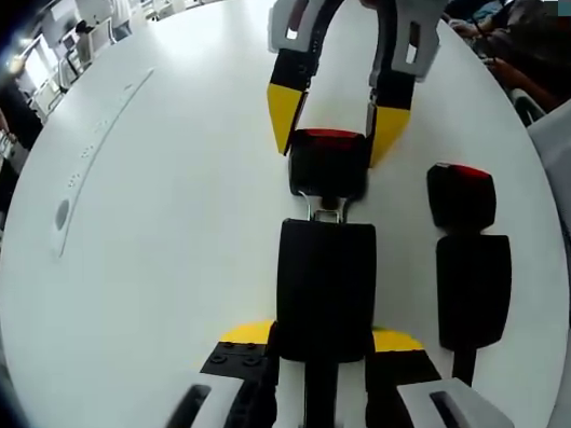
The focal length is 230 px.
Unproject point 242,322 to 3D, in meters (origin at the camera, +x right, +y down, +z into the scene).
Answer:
(-0.028, 0.065, 0.126)

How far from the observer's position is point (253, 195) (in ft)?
0.51

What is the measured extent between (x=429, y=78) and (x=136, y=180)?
1.097 feet

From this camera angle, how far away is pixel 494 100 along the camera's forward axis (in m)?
0.19

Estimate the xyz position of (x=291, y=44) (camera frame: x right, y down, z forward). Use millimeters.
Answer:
(0, -98, 106)

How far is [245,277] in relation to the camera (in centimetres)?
13.6

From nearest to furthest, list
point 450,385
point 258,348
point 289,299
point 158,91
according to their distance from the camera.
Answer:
1. point 450,385
2. point 258,348
3. point 289,299
4. point 158,91

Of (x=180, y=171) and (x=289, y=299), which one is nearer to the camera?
(x=289, y=299)

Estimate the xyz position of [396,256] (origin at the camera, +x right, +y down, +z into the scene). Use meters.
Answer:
(0.070, 0.027, 0.131)

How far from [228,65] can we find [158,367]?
0.30m

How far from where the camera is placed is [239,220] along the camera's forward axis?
15.0 cm

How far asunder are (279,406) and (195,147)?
20.2 cm

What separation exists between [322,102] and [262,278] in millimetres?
155

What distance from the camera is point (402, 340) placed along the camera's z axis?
3.13 inches

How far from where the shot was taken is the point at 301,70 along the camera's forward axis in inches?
4.51

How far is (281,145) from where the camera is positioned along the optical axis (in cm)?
14.7

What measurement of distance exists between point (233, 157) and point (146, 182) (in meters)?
0.08

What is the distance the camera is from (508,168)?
0.480ft

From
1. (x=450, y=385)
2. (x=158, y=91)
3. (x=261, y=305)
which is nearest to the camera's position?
(x=450, y=385)

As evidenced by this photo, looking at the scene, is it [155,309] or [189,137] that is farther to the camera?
[189,137]

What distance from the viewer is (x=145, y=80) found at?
0.822 ft

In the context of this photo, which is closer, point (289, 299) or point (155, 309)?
point (289, 299)

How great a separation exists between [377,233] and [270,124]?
120 mm
